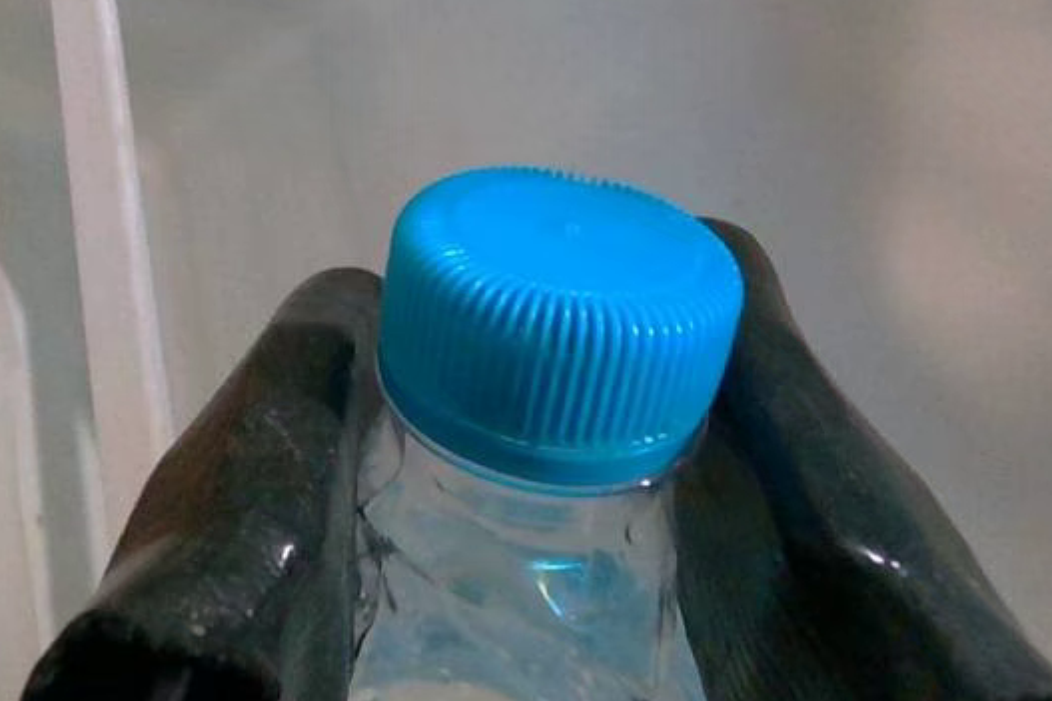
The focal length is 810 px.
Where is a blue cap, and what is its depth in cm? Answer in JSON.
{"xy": [559, 326], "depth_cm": 5.8}
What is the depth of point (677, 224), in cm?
7.3
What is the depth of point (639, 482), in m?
0.07
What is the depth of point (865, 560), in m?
0.06
